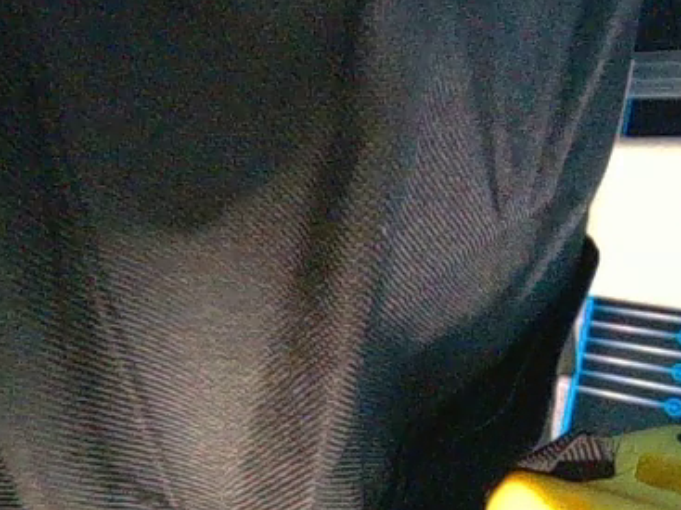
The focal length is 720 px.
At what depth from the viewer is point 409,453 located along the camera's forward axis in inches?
7.24

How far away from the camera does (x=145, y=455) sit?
5.35 inches

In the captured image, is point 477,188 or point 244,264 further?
point 477,188

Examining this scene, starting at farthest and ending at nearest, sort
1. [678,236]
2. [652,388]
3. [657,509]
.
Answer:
1. [652,388]
2. [678,236]
3. [657,509]

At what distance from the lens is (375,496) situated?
15.6 centimetres

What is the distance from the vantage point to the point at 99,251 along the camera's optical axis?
0.390 ft

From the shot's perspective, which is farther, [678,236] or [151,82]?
[678,236]

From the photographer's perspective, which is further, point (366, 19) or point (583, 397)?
point (583, 397)

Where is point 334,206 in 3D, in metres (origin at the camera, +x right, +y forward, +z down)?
(-0.001, 0.126, -0.008)

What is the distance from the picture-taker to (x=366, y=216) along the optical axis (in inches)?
4.98

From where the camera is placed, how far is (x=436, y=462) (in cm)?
18.8

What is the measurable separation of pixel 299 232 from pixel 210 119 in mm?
25

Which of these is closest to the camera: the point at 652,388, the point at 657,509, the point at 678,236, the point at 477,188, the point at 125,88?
the point at 125,88

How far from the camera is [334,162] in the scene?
0.125 metres

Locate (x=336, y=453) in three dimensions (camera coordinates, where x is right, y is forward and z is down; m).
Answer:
(-0.001, 0.133, 0.037)

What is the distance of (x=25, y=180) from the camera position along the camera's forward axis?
0.360 ft

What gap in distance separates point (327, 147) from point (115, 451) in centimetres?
6.9

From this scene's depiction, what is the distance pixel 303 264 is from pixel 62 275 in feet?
0.136

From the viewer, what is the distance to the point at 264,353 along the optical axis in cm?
13.2

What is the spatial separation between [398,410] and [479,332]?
35 millimetres

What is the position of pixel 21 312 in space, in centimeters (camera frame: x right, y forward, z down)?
(-5.3, 11.5, 0.9)

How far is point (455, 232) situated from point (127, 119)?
7.9 centimetres

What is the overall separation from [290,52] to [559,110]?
0.097 m
